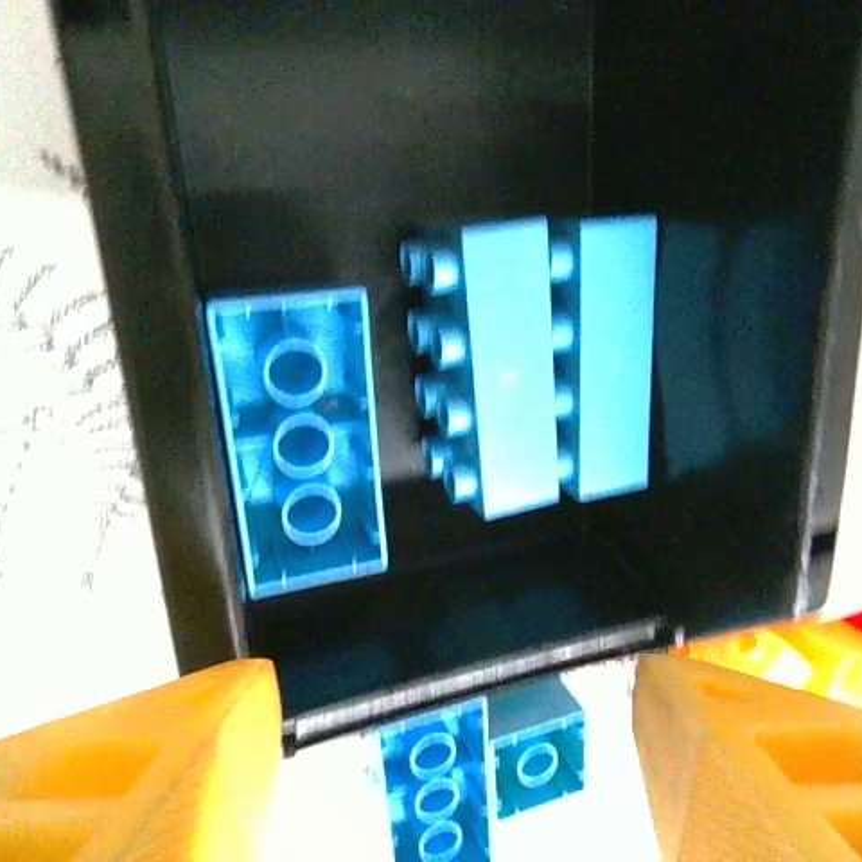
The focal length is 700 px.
If the camera had to dodge the black container at (268, 142), which way should it dodge, left or right?
Options: left | right
Answer:
right
Would nudging the camera rightward bring the blue lego at (288, 351) closer to the middle of the view?
Options: yes | no
Answer:
no
